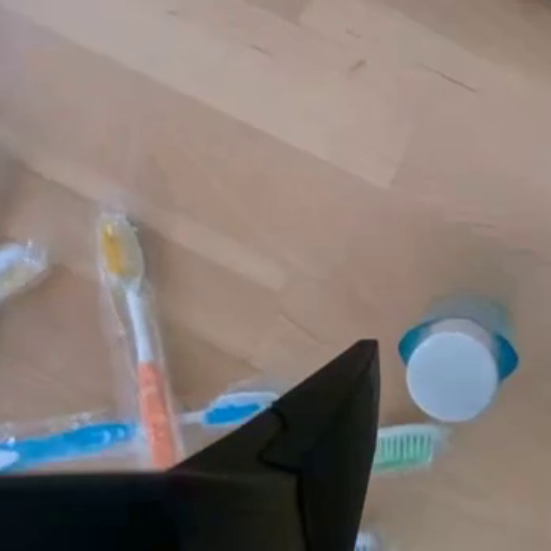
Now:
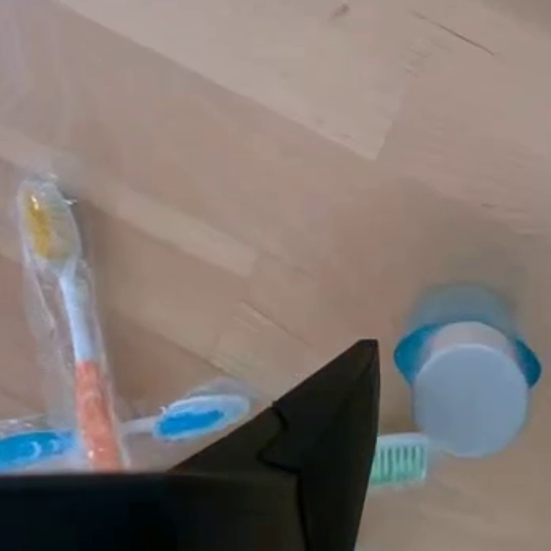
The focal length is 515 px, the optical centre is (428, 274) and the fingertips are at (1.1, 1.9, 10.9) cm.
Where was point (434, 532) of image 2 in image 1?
[439, 513]
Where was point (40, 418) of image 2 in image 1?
[110, 411]
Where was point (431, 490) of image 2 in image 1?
[437, 474]
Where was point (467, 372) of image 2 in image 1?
[454, 363]
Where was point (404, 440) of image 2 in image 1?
[411, 430]
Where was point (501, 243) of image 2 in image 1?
[496, 258]
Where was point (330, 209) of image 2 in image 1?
[347, 232]
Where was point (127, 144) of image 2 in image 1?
[182, 181]
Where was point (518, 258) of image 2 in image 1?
[512, 271]
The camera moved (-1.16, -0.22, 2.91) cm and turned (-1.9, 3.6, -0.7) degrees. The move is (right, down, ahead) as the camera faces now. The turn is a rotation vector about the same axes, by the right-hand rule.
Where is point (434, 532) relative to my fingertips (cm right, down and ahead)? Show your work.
Match in image 1: (439, 513)
Lens distortion: small
Corrected for the turn = (439, 513) rotated by (1.9, -3.6, 0.7) degrees = (404, 493)
Shift in y = 493 - 532 = -39 px
Pixels from centre = 493 - 274 = 219 px
Depth = (focal length * move down - pixels from centre * move ahead) / shift = (515 * (-0.22) - 219 * 2.91) / (-39) = (-113.3 - 637.29) / (-39) = -750.59 / (-39) = 19.2 cm
Right of the camera = (x - centre x) * depth / focal length = (434 - 428) * 19.2 / 515 = 0.2 cm
Down from the camera = (y - centre y) * depth / focal length = (532 - 274) * 19.2 / 515 = 9.6 cm
Offset = (right, down, depth) - fingertips = (0.2, 9.6, 19.2) - (1.1, 1.9, 10.9) = (-0.9, 7.7, 8.3) cm
Is that point where the fingertips would close? no
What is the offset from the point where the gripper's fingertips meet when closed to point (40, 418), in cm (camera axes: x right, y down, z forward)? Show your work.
Match in image 1: (110, 411)
Lens distortion: small
Corrected for the turn = (110, 411) rotated by (1.9, -3.6, 0.7) degrees = (65, 394)
Shift in x = 65 - 40 = 25 px
Pixels from centre = 65 - 428 = -363 px
Depth = (focal length * move right - pixels from centre * move ahead) / shift = (515 * (-1.16) - (-363) * 2.91) / 25 = (-597.4 - (-1056.33)) / 25 = 458.93 / 25 = 18.4 cm
Right of the camera: about -14.0 cm
Down from the camera: about 5.2 cm
Offset = (right, down, depth) - fingertips = (-14.0, 5.2, 18.4) - (1.1, 1.9, 10.9) = (-15.1, 3.3, 7.5) cm
Is that point where the fingertips would close? no
